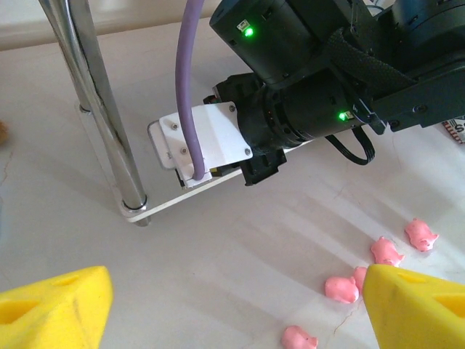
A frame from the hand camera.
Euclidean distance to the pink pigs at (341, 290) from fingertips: 32.5 cm
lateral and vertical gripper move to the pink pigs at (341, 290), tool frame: 13.7 cm to the right; 22.0 cm down
